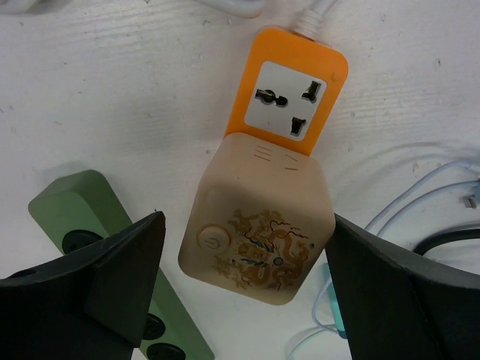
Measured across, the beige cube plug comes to five centimetres.
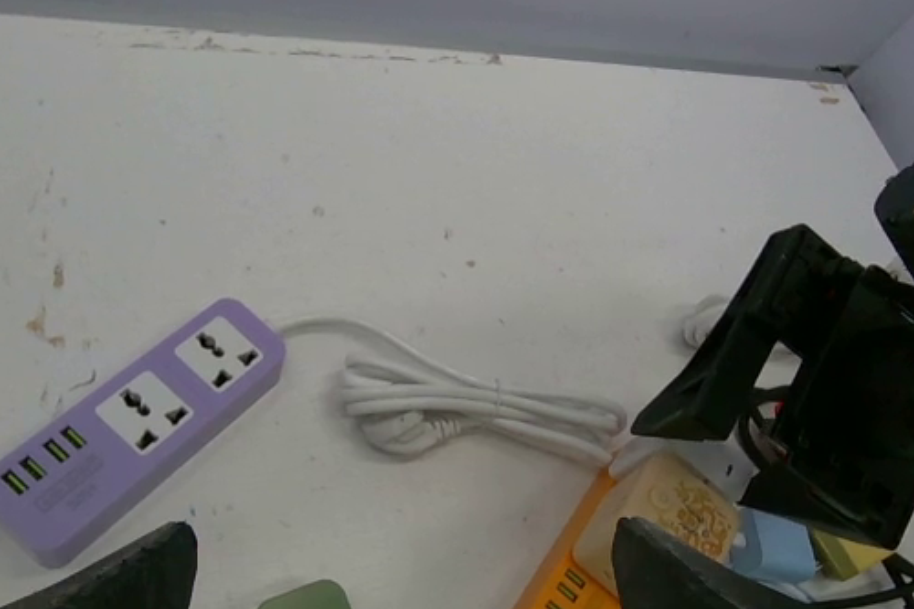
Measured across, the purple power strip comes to five centimetres.
